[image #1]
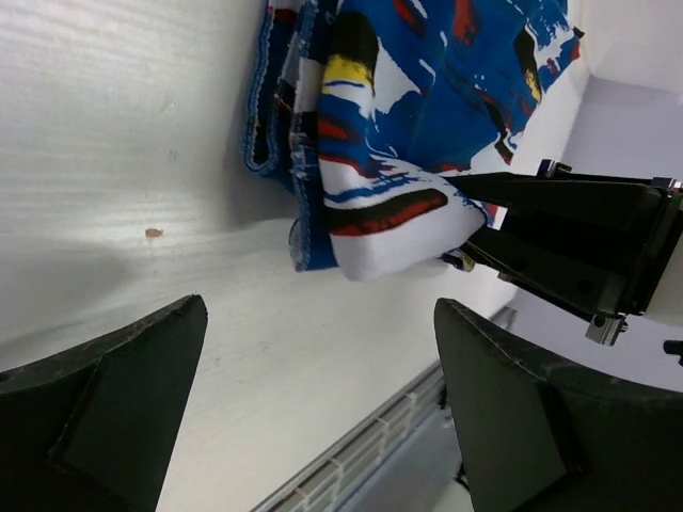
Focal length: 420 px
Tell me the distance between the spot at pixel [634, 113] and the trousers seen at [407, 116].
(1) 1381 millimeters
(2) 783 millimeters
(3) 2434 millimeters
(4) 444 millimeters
2
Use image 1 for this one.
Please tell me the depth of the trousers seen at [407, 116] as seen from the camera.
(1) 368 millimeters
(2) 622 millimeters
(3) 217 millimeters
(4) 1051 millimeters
3
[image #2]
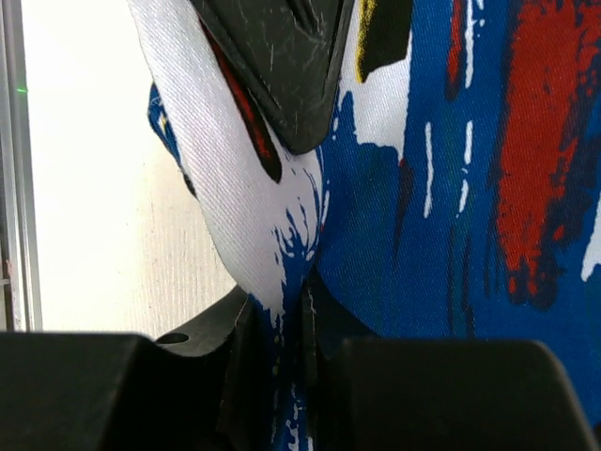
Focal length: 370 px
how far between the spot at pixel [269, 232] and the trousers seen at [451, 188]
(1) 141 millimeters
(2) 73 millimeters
2
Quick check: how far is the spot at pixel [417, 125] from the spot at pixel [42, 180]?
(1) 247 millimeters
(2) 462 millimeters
1
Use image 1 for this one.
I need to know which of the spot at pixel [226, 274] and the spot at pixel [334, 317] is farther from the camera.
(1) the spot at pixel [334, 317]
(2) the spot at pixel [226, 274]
1
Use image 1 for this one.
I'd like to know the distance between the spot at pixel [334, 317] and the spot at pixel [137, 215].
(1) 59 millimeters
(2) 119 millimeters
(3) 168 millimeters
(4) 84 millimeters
3
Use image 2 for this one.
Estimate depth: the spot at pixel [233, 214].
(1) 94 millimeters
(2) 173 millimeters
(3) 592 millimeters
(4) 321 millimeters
1
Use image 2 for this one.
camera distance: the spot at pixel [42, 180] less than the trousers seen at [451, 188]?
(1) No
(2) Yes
1
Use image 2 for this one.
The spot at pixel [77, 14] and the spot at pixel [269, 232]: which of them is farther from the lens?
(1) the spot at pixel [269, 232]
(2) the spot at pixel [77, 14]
2
